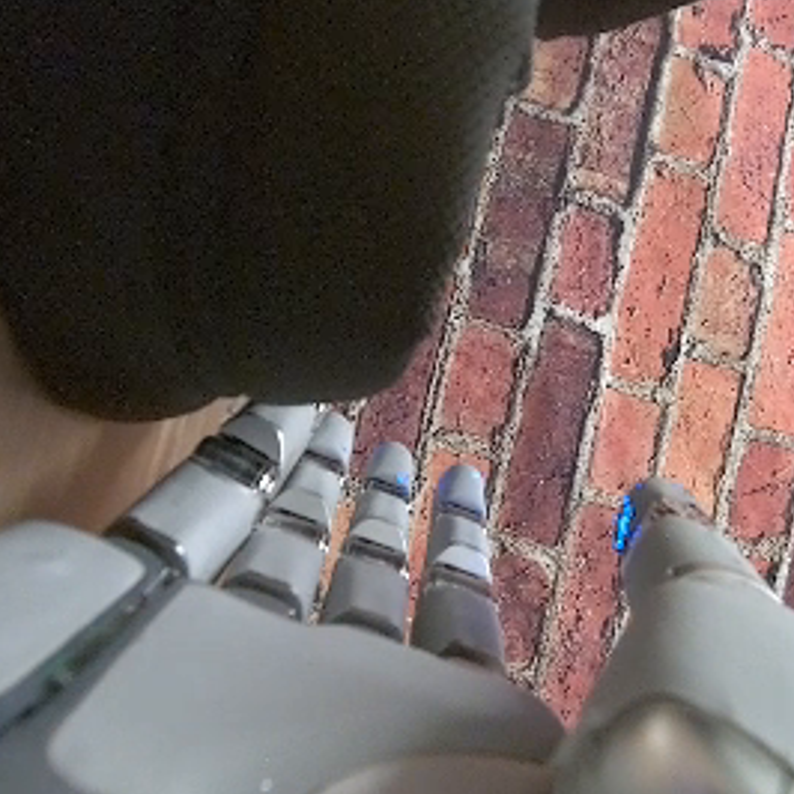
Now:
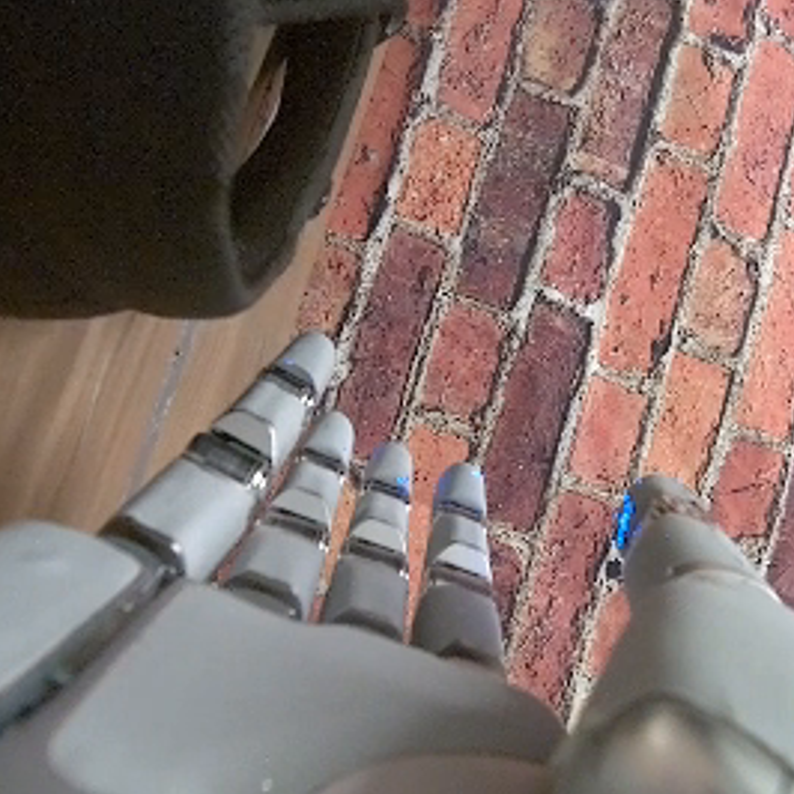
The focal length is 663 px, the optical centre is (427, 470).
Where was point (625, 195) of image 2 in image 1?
[627, 209]
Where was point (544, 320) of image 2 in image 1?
[556, 337]
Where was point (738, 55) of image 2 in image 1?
[728, 64]
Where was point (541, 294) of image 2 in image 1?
[551, 311]
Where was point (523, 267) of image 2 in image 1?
[532, 285]
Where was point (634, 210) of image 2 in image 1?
[636, 223]
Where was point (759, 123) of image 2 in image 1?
[752, 130]
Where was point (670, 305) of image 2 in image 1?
[677, 314]
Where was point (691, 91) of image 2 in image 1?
[684, 102]
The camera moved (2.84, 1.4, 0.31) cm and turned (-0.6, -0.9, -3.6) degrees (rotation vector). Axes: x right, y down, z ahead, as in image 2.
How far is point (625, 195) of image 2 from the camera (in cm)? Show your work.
Same point in image 1: (627, 209)
Lens distortion: small, but non-square pixels can throw off triangulation
Depth ≈ 60.6 cm
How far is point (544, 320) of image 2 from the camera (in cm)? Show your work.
Same point in image 1: (556, 337)
Lens distortion: small, but non-square pixels can throw off triangulation
Depth ≈ 59.3 cm
